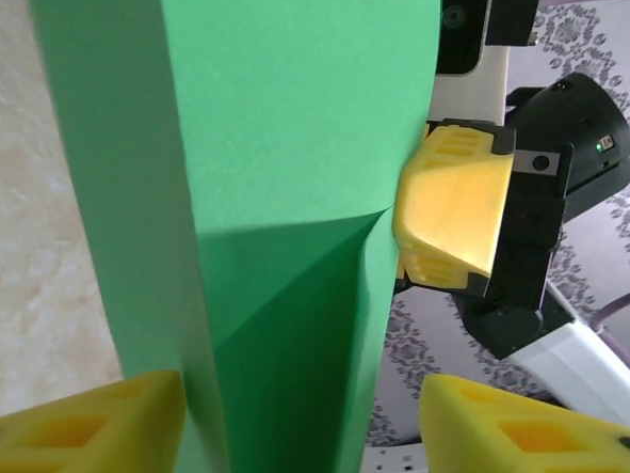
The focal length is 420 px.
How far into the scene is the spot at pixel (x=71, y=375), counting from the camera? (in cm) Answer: 37.5 cm
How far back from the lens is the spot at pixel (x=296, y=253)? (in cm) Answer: 7.6 cm
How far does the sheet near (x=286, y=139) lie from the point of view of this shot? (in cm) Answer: 6.9 cm
